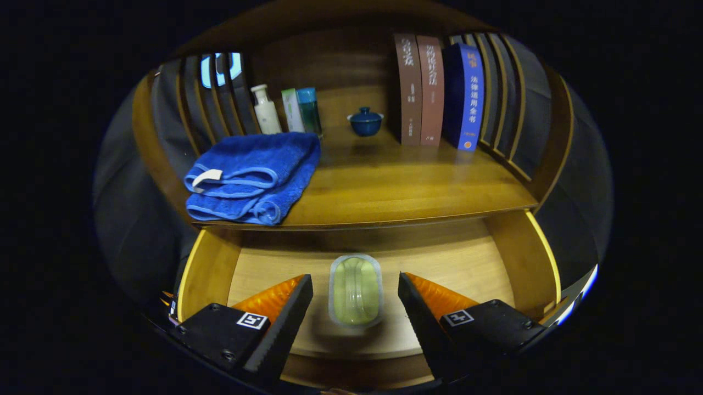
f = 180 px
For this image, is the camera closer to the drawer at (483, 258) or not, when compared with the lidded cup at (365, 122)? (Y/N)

Y

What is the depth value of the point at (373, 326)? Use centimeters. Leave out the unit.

18.8

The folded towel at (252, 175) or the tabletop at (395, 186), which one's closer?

folded towel

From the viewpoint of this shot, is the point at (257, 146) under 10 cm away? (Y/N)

N

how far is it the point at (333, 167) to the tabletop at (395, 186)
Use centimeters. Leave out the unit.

10.5

